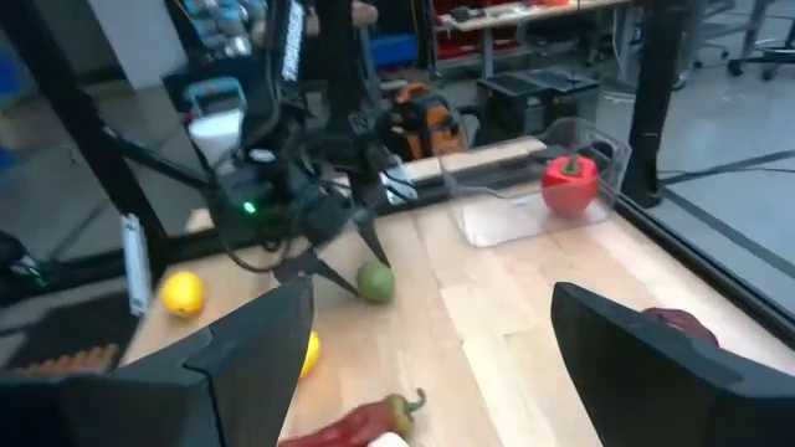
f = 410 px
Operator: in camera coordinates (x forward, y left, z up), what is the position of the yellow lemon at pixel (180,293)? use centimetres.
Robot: (55.3, 30.4, -9.5)
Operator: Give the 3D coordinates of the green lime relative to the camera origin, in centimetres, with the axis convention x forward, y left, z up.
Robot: (51.9, 3.5, -6.4)
